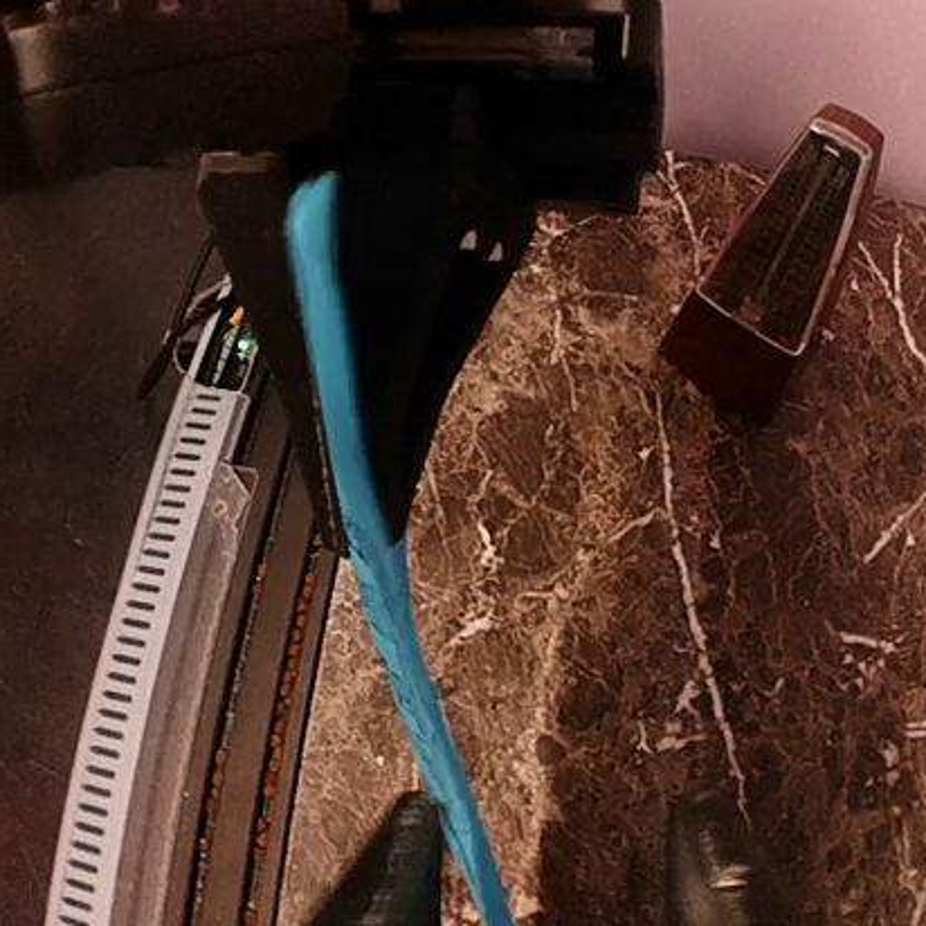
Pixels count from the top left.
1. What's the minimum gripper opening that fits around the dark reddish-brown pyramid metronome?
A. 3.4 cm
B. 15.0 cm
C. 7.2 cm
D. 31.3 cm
C.
